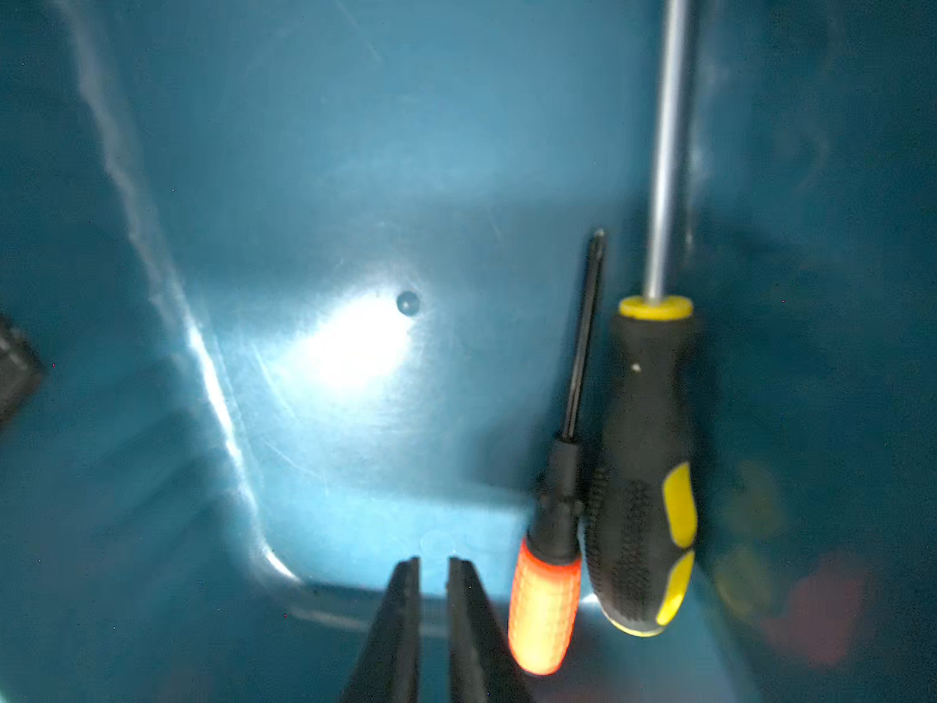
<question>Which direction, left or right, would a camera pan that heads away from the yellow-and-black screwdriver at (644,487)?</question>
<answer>left</answer>
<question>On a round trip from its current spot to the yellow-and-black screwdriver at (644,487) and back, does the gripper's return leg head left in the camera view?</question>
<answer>yes</answer>
